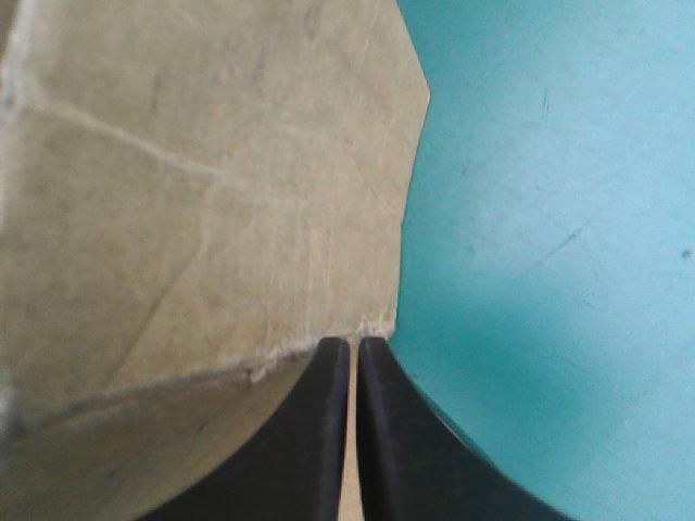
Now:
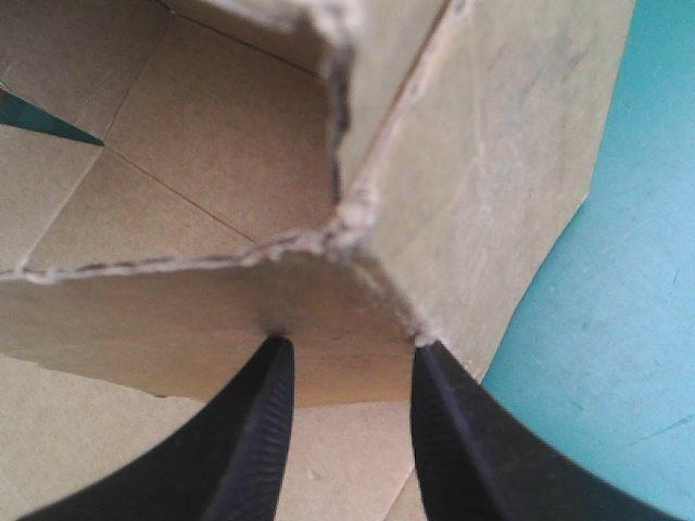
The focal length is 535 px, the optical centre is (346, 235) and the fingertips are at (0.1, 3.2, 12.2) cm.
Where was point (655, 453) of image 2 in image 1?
[550, 274]
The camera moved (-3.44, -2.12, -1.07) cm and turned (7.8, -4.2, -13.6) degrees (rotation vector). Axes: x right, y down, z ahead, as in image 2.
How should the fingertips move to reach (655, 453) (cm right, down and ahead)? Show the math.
Same point in image 1: (550, 274)
Lens distortion: small
Without the rotation = (550, 274) rotated by (-7.8, 4.2, 13.6) degrees = (577, 405)
Disparity in x = 577 − 655 = -78 px
Pixels from centre = 577 − 346 = 231 px
Depth = (focal length × move right − pixels from centre × move ahead) ÷ disparity = (535 × (-3.44) − 231 × (-1.07)) ÷ (-78) = (-1840.4 − (-247.17)) ÷ (-78) = -1593.23 ÷ (-78) = 20.4 cm
Right of the camera ≈ 11.6 cm
Down from the camera ≈ 8.2 cm
Offset = (right, down, depth) − fingertips = (11.6, 8.2, 20.4) − (0.1, 3.2, 12.2) = (11.5, 5.0, 8.2) cm
Between the fingers? no
